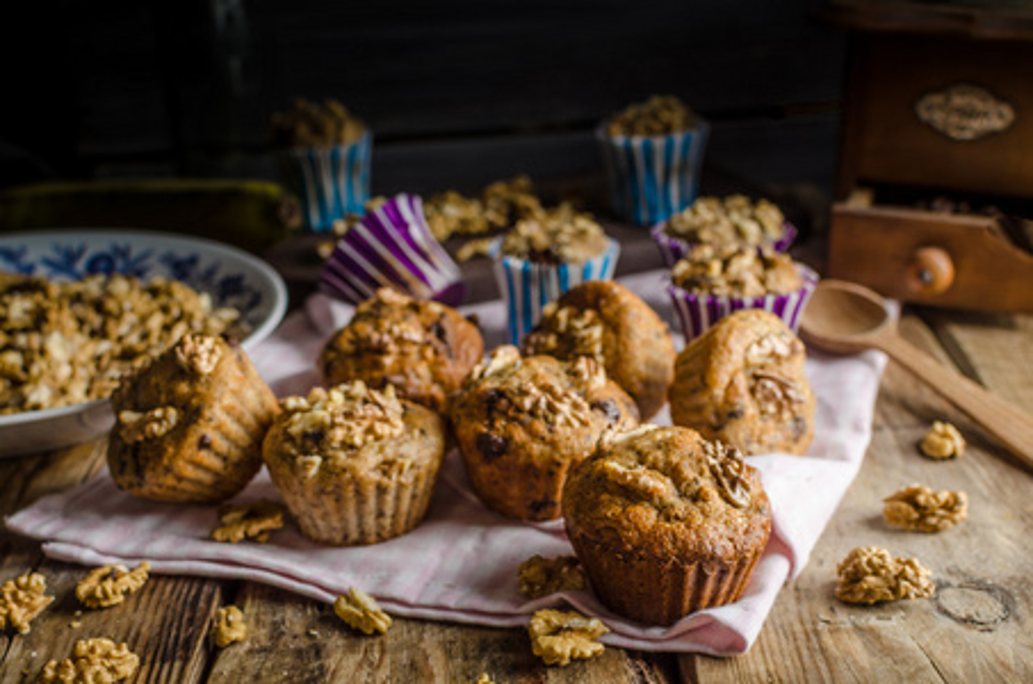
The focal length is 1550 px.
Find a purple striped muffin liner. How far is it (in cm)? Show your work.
Location: (724, 306)
Edge pixels: (678, 313), (812, 292)
Size in the image = √((812 − 678)² + (313 − 292)²) = 136 px
Actual size ≈ 5.9 cm
Depth = focal length × actual size ÷ size in the image = 1550 × 5.9 ÷ 136 = 67.2 cm
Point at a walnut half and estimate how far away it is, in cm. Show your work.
Location: (881, 577)
Edge pixels: (838, 575), (933, 584)
Size in the image = √((933 − 838)² + (584 − 575)²) = 95 px
Actual size ≈ 3.4 cm
Depth = focal length × actual size ÷ size in the image = 1550 × 3.4 ÷ 95 = 55.5 cm
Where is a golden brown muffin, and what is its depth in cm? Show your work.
Location: (667, 523)
Edge pixels: (564, 500), (765, 546)
Size in the image = √((765 − 564)² + (546 − 500)²) = 206 px
Actual size ≈ 7.0 cm
Depth = focal length × actual size ÷ size in the image = 1550 × 7.0 ÷ 206 = 52.7 cm
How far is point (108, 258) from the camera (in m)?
0.781
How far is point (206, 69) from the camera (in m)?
0.855
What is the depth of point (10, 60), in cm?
89.4
